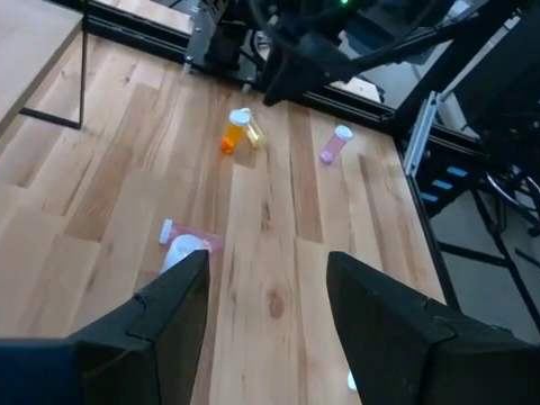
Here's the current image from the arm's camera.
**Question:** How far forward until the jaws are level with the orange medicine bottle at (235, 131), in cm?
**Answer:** about 41.2 cm

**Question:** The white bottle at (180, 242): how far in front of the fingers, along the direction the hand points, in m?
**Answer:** about 0.208 m

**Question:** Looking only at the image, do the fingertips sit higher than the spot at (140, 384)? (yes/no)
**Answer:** yes

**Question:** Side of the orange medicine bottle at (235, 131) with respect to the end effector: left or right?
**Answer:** left

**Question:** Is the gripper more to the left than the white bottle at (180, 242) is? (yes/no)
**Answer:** no

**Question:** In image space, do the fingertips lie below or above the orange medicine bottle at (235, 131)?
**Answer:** below

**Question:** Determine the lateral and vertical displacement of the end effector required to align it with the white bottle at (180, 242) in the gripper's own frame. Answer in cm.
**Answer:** left 6.8 cm, then down 9.2 cm

